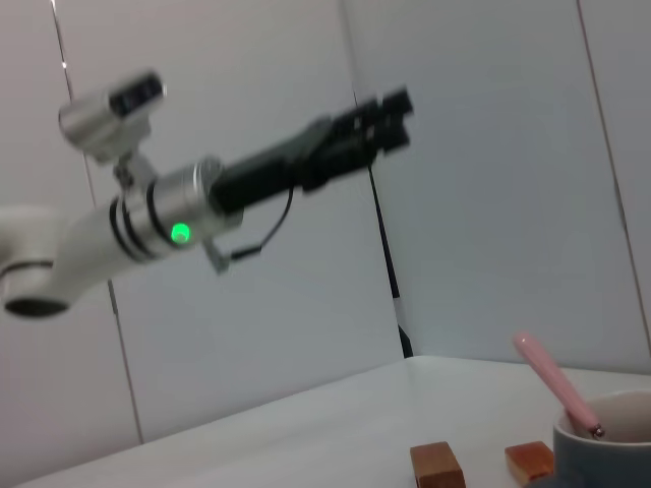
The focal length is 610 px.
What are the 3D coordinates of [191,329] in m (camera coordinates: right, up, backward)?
(-0.193, -0.116, -0.845)

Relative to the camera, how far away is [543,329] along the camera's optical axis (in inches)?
30.18

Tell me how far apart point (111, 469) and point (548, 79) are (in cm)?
65.7

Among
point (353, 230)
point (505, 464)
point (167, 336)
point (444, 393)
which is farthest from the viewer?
point (353, 230)

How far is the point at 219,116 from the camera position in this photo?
88.5 centimetres

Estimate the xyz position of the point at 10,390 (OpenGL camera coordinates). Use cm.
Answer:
(-38.7, -17.6, -74.9)

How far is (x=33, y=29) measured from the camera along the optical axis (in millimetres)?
794

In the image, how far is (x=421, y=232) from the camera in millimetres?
925

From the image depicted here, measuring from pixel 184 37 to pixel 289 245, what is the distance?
330 millimetres

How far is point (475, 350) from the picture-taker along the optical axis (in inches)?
34.55

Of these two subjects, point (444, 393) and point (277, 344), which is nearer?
point (444, 393)

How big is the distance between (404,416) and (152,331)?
1.178ft

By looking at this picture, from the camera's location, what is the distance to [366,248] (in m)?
0.971

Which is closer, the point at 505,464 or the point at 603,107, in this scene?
the point at 505,464

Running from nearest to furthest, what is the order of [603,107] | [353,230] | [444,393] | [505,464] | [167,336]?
[505,464] < [603,107] < [444,393] < [167,336] < [353,230]

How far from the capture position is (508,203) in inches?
30.56

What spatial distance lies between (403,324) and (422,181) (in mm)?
246

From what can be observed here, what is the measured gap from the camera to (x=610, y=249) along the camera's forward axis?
67.0 cm

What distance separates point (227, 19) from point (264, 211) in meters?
0.285

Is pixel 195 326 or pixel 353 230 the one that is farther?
pixel 353 230

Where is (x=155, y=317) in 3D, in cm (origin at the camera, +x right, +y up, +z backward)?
(-23.7, -9.7, -82.6)

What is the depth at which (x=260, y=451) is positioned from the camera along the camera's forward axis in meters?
0.645

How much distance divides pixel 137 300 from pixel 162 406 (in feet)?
0.471
